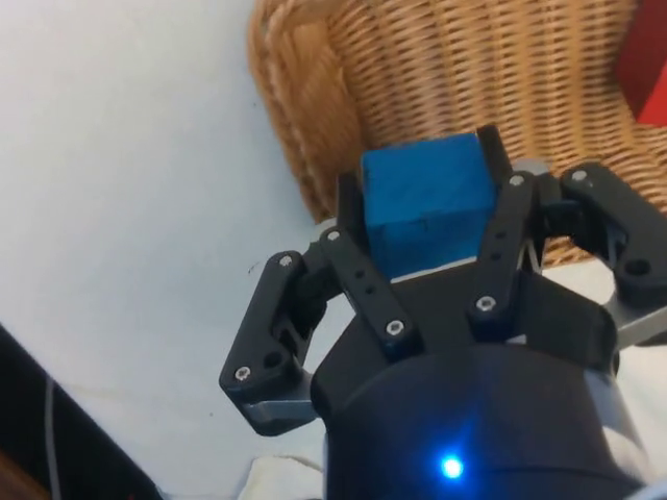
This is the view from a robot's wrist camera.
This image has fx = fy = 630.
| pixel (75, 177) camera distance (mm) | 406 |
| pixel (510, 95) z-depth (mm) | 338 |
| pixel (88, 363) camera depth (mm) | 556 |
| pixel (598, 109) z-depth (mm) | 344 |
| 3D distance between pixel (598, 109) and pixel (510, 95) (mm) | 50 |
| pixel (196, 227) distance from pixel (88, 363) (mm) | 205 |
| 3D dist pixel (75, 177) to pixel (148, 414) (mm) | 289 |
